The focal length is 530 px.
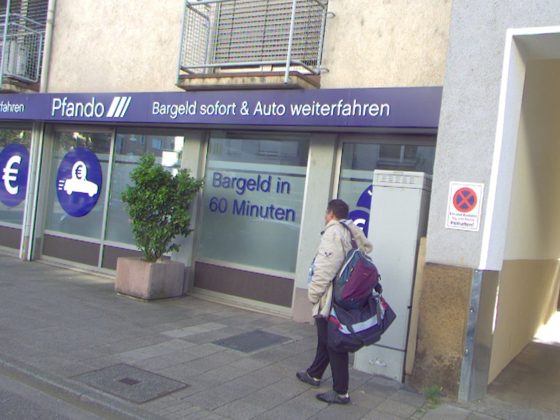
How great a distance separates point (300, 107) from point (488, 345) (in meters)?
3.59

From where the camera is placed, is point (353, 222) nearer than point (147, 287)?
Yes

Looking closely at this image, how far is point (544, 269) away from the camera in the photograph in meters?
8.32

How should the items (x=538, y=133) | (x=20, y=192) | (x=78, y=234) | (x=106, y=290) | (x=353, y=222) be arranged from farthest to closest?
(x=20, y=192) > (x=78, y=234) > (x=106, y=290) > (x=538, y=133) > (x=353, y=222)

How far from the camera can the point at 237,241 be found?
810cm

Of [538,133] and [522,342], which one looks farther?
[522,342]

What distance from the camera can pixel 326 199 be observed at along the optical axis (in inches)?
271

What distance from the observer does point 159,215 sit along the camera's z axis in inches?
298

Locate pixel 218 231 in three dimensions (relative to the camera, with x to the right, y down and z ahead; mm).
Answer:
(-938, 333, 8335)

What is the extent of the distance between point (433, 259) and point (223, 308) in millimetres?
3728

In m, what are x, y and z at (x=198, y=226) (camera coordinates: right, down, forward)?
(-1.22, 0.25, 8.11)

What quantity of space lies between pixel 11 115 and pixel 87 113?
2.01 m

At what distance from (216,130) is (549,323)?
23.8ft

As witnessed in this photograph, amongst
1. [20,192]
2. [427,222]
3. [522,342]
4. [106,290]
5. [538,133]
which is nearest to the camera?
[427,222]

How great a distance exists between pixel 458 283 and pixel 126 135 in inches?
307

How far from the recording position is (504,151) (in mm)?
4415

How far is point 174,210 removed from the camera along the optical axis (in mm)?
7704

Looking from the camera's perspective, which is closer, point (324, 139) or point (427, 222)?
point (427, 222)

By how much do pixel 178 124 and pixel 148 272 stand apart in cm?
206

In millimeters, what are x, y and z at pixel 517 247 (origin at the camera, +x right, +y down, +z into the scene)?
(2625, 395, 5637)

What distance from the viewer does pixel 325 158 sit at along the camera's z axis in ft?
22.6

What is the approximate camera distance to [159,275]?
7358 mm

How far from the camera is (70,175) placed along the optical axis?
9.84m
